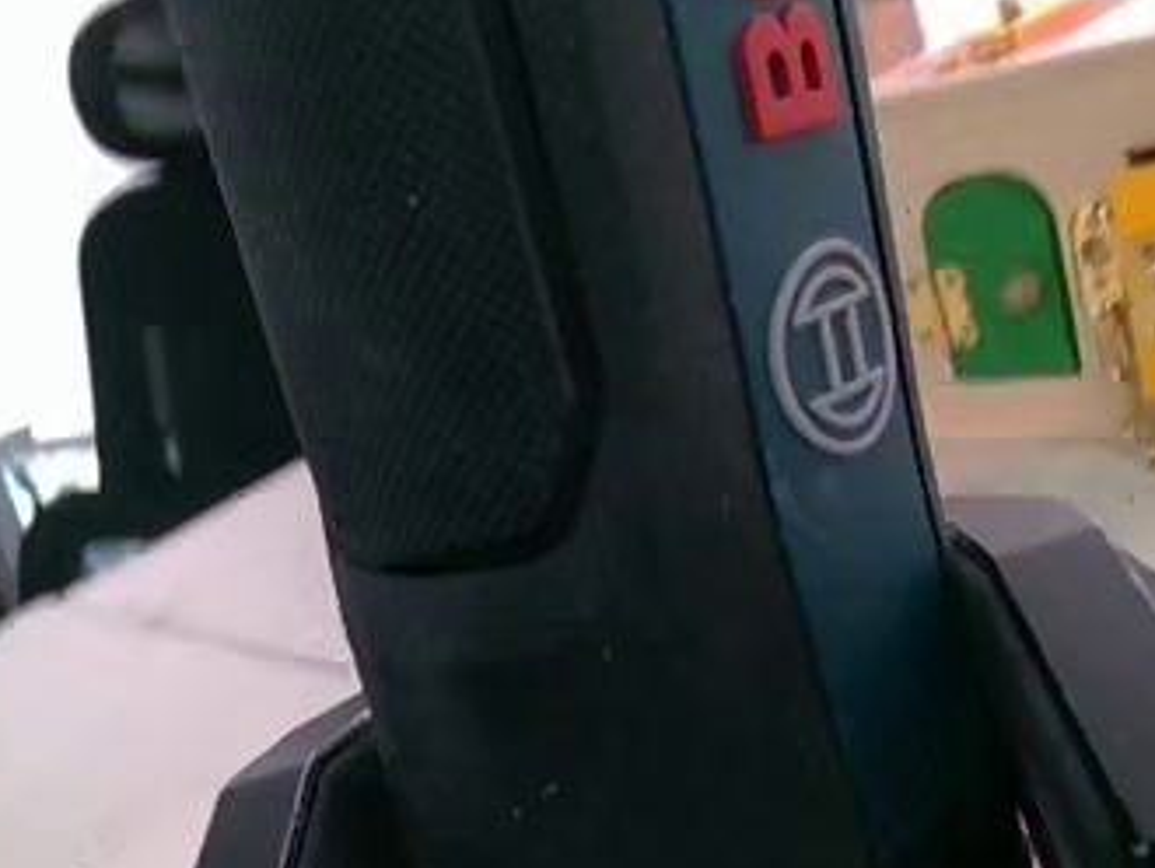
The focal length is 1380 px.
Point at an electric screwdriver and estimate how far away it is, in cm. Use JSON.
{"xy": [523, 64], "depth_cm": 6.0}
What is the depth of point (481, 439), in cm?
6.5
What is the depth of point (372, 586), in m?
0.072
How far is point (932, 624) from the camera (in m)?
0.072
